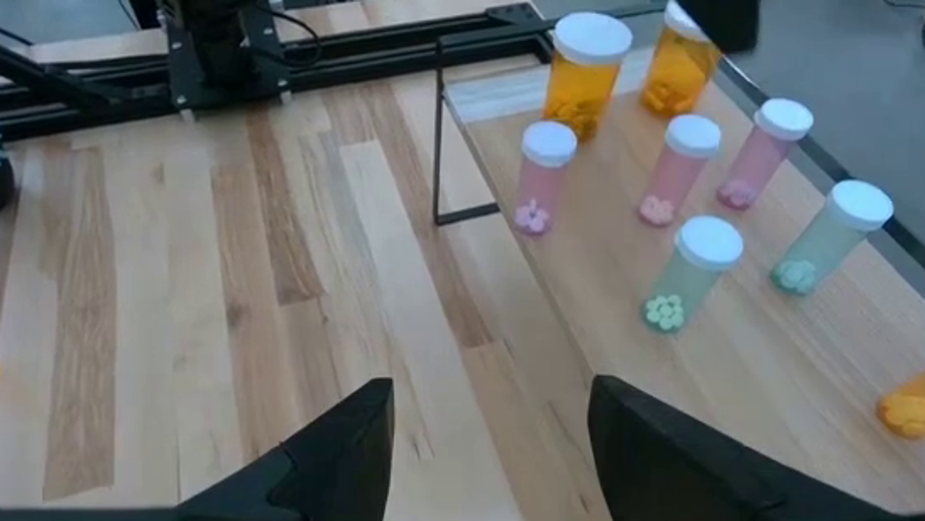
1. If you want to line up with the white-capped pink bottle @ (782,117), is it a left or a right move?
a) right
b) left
a) right
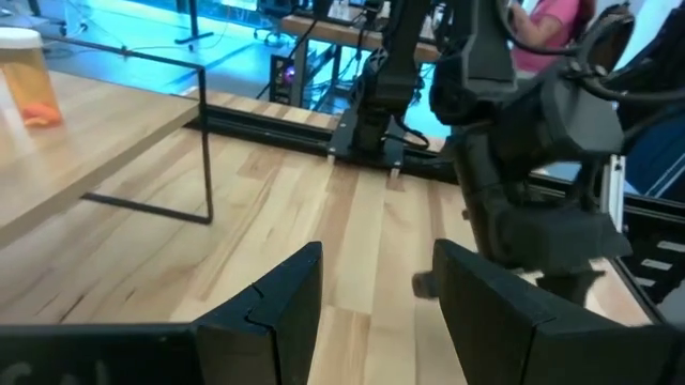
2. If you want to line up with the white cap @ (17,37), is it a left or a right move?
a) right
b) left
b) left
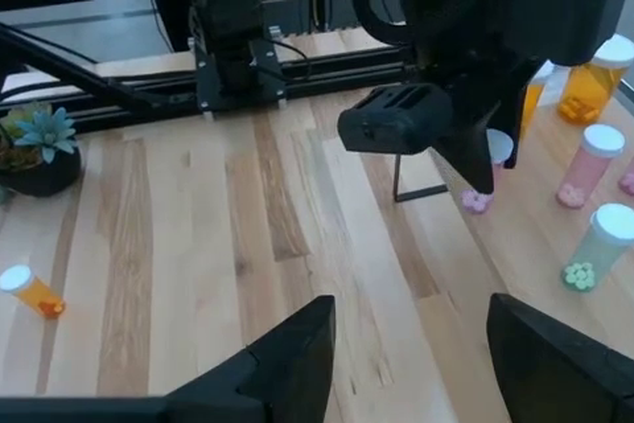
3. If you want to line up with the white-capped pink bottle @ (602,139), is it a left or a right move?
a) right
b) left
a) right
